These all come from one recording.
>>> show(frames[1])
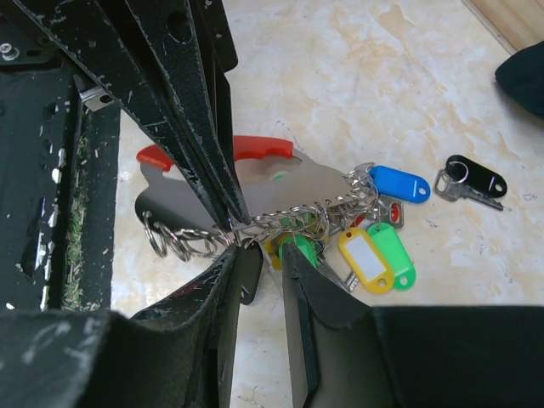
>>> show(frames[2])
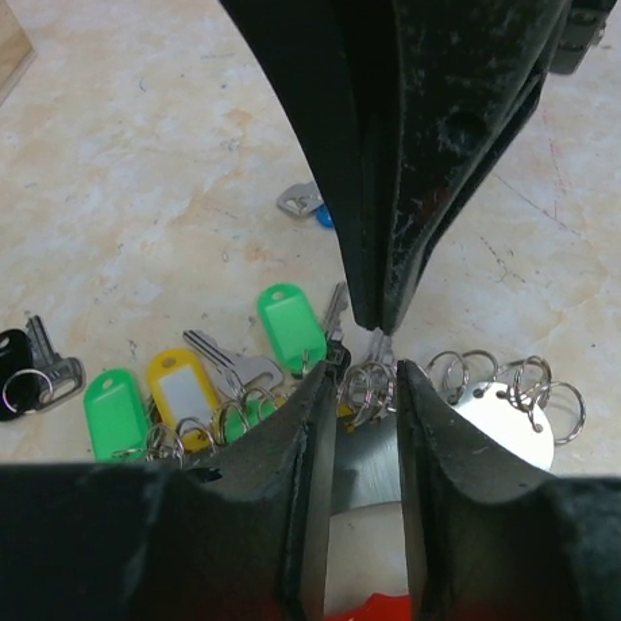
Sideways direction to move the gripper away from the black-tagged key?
right
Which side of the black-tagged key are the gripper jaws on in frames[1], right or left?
left
